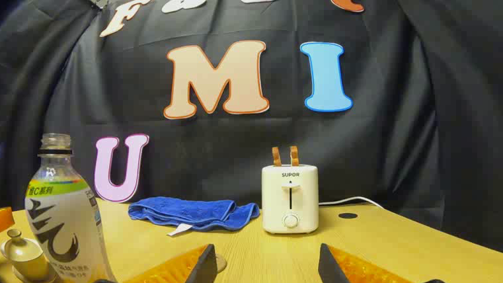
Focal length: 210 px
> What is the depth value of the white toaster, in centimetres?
44.7 centimeters
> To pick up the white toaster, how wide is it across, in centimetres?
12.4 centimeters
